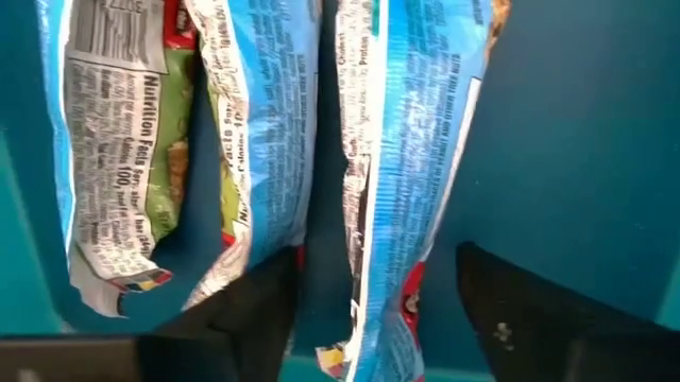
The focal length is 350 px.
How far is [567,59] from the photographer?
0.319 feet

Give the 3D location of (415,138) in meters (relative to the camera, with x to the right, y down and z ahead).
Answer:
(0.014, -0.011, 0.068)

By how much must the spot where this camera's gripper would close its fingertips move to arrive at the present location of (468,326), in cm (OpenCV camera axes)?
(3.7, 3.0, 1.8)

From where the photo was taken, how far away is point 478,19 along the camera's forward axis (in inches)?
2.56

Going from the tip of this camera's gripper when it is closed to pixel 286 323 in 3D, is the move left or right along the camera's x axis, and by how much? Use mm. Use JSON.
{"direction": "left", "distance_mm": 25}

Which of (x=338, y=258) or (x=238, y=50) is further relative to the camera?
(x=338, y=258)

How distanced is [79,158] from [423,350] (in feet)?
0.426

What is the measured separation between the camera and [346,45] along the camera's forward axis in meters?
0.073

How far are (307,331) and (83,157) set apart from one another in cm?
9.2

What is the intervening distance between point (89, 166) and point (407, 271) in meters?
0.090

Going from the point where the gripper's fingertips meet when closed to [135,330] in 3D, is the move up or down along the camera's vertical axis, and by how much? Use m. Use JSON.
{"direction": "down", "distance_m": 0.037}

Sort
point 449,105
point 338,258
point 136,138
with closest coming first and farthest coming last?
point 449,105
point 136,138
point 338,258

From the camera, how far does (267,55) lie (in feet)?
0.248

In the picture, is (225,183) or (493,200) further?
(493,200)

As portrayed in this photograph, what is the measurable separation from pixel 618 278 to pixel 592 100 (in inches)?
2.42

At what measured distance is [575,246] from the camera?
113 millimetres

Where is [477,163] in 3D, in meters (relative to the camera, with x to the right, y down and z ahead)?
(0.043, -0.010, 0.108)

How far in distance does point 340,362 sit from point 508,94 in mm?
91

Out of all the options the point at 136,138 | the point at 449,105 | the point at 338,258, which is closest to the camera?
the point at 449,105

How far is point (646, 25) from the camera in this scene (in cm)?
9.2

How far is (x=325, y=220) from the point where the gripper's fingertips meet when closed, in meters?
0.020

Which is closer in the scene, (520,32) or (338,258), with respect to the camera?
(520,32)

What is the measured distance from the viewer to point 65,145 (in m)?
0.087

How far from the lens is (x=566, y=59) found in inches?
3.84

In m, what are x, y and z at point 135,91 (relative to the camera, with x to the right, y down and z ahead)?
(-0.056, -0.028, 0.091)

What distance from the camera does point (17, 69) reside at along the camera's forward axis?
0.387ft

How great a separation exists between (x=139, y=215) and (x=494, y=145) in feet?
0.366
